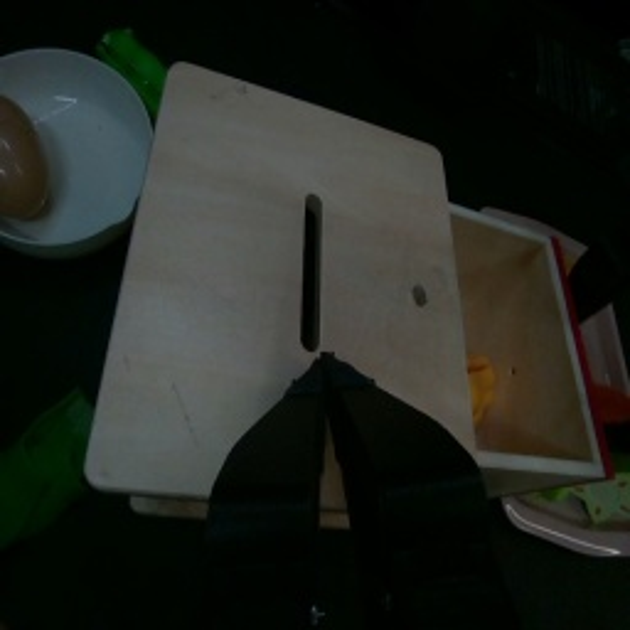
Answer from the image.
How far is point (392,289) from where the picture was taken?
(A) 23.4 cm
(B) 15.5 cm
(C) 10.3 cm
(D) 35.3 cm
(B) 15.5 cm
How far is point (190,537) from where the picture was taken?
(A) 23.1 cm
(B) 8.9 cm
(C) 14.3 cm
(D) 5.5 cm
(A) 23.1 cm
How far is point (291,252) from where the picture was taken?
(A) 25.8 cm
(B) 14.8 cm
(B) 14.8 cm
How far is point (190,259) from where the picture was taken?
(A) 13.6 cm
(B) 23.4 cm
(A) 13.6 cm
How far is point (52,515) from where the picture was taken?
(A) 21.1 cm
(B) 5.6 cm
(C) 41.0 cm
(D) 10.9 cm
(A) 21.1 cm
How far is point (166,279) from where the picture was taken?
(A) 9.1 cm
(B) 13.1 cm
(B) 13.1 cm
